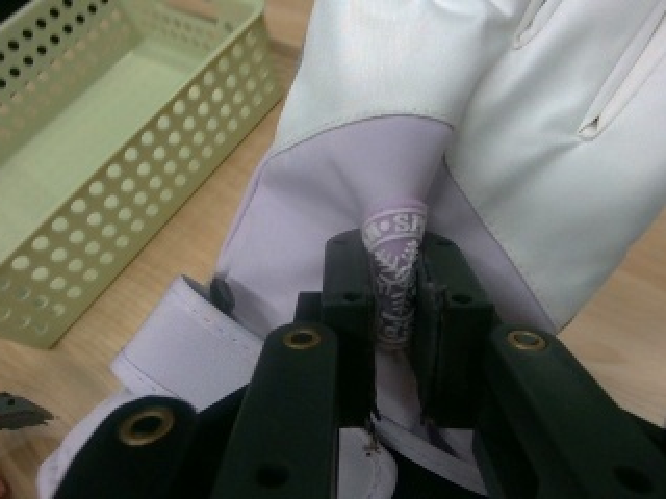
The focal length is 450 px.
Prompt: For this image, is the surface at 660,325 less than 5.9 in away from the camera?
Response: no

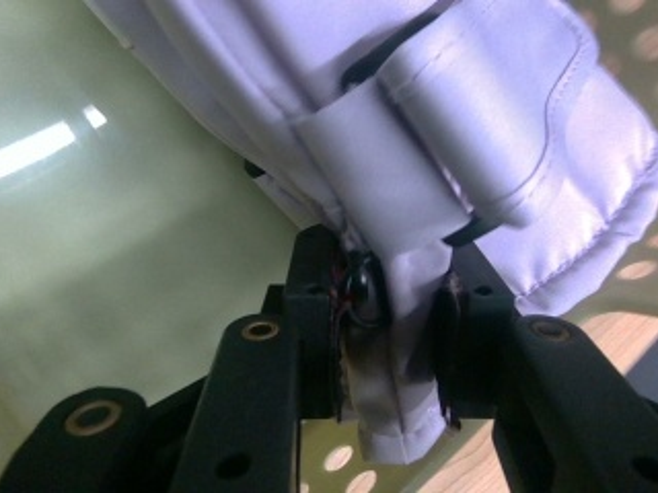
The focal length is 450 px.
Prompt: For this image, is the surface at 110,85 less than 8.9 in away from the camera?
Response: yes

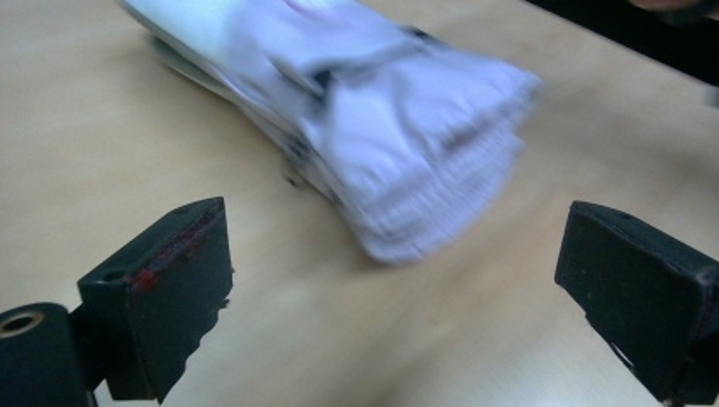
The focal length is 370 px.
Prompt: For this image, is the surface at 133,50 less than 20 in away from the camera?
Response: yes

